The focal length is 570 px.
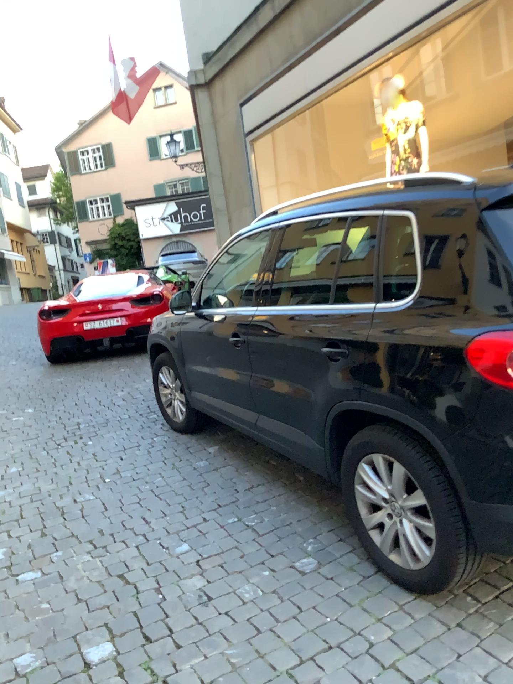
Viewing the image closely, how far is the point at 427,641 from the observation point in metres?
2.01

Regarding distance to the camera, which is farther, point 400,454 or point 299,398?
point 299,398

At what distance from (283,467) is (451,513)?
5.80 ft

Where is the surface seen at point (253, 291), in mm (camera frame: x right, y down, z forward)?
(-8, -236, 3096)

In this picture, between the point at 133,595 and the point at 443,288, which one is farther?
the point at 133,595

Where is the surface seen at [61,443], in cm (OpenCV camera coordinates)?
(-156, 88, 457)

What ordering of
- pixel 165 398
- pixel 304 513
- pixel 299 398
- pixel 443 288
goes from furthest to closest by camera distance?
pixel 165 398 > pixel 304 513 > pixel 299 398 > pixel 443 288

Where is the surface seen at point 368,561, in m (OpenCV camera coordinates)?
(0.49, 0.99, 2.47)

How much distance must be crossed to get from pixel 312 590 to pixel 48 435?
315 centimetres

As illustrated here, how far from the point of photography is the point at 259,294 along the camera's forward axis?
121 inches

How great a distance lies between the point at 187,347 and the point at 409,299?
2034 millimetres

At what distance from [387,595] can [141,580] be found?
1.07 m

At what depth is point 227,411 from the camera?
357cm

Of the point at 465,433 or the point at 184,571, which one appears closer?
the point at 465,433

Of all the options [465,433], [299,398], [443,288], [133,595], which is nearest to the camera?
[465,433]

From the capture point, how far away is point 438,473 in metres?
2.01

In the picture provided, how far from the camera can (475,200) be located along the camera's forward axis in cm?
208

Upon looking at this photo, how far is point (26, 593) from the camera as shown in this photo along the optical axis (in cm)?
250

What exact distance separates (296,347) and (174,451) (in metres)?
1.83

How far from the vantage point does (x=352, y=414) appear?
8.54ft

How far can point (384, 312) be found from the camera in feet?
7.40

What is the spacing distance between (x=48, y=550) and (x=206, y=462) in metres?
1.26

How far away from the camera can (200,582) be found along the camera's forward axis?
97.6 inches
